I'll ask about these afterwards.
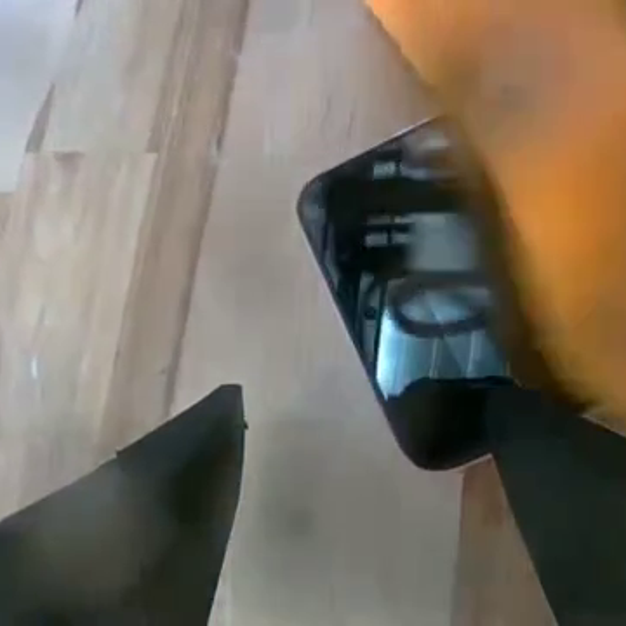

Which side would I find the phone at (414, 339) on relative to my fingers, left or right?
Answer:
right
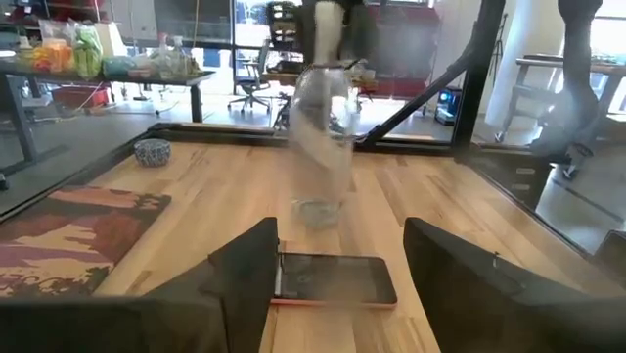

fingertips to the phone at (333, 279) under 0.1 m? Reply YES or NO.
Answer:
NO
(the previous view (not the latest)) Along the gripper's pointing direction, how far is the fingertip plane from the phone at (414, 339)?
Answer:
0.022 m
